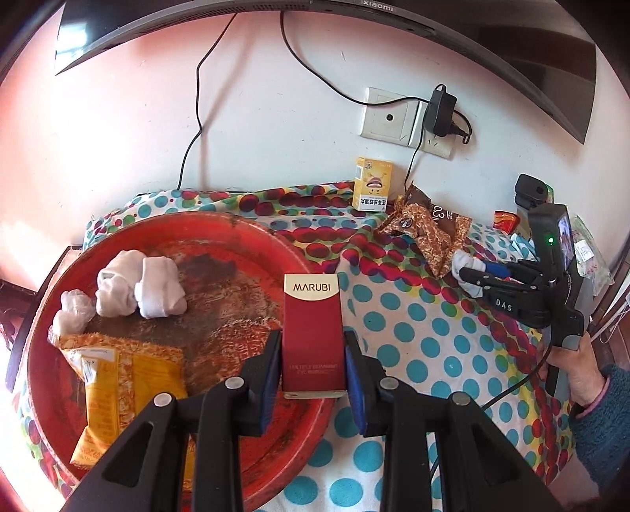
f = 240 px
Does the red MARUBI box seen at column 312, row 335 measure wider than 0.01 m across? Answer in JSON. Answer: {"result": true}
depth of the red tray seen at column 252, row 232
(Unit: m) Round it. Answer in JSON. Answer: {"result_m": 0.26}
What's the distance from my viewpoint to the red MARUBI box seen at column 312, row 335? (Unit: m) Round it. Answer in JSON. Answer: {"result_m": 0.10}
Depth to the yellow snack bag seen at column 118, row 378, please. (Unit: m) Round it. Answer in JSON. Answer: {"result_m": 0.11}
How far is the red MARUBI box seen at column 312, row 335 away from the red tray seen at column 252, row 232? (Unit: m) Round it. Answer in JSON. Answer: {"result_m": 0.19}
